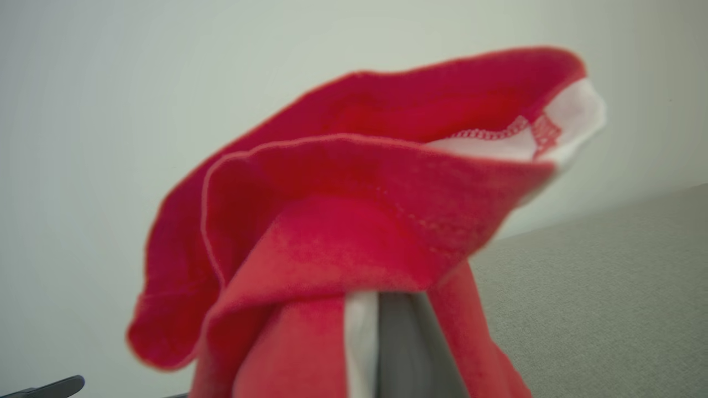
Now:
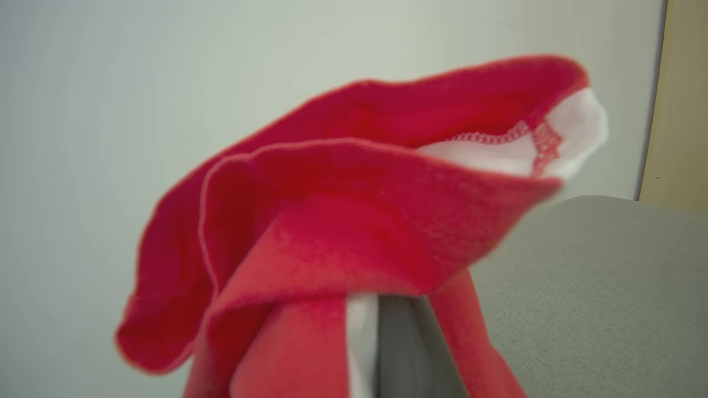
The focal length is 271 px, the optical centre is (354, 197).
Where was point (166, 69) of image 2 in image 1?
[320, 73]
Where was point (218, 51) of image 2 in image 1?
[357, 56]
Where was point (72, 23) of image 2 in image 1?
[260, 41]
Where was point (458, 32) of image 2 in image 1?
[563, 24]
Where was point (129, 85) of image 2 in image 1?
[294, 86]
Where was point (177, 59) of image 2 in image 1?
[328, 64]
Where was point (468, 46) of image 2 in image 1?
[574, 36]
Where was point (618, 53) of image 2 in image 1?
out of view
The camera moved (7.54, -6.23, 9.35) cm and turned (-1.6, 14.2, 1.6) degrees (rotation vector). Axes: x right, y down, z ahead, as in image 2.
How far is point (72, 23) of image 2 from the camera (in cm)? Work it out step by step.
In image 1: (260, 41)
Lens distortion: too large to triangulate
Depth by eye ≈ 31.4 cm
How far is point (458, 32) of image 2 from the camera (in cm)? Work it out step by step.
In image 1: (563, 24)
Lens distortion: too large to triangulate
Depth by eye ≈ 51.3 cm
